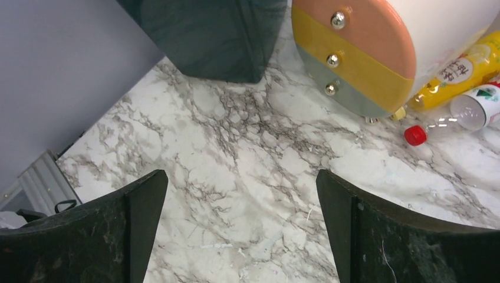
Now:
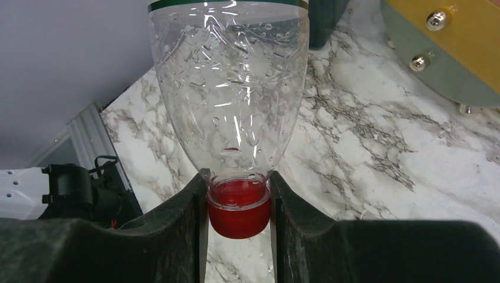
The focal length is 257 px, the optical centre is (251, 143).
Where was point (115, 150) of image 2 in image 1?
[77, 194]
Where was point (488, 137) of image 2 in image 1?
[387, 138]
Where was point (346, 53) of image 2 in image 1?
[278, 85]
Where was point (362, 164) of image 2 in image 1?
[303, 172]
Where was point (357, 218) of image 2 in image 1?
[306, 217]
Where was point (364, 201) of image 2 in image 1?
[308, 203]
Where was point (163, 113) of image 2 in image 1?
[124, 153]
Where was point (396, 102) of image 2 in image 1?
[322, 120]
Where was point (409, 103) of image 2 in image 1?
[331, 119]
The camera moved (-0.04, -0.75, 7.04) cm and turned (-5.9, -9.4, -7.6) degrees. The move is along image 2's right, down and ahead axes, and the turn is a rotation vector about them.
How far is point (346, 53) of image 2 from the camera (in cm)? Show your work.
Match in image 1: (278, 85)
Lens distortion: small
Corrected for the turn = (278, 85) rotated by (5.9, 9.4, 7.6) degrees = (333, 61)
Parallax in x = 333 - 346 = -13 px
Pixels from centre = 333 - 251 = 82 px
Depth = (focal length * move right - pixels from centre * move ahead) / parallax = (257 * (-0.04) - 82 * 7.04) / (-13) = (-10.28 - 577.28) / (-13) = -587.56 / (-13) = 45.2 cm
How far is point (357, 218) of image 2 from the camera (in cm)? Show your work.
Match in image 1: (306, 217)
Lens distortion: small
Corrected for the turn = (306, 217) rotated by (5.9, 9.4, 7.6) degrees = (341, 201)
Parallax in y = 201 - 218 = -17 px
Pixels from centre = 201 - 143 = 58 px
Depth = (focal length * move down - pixels from centre * move ahead) / parallax = (257 * (-0.75) - 58 * 7.04) / (-17) = (-192.75 - 408.32) / (-17) = -601.07 / (-17) = 35.4 cm
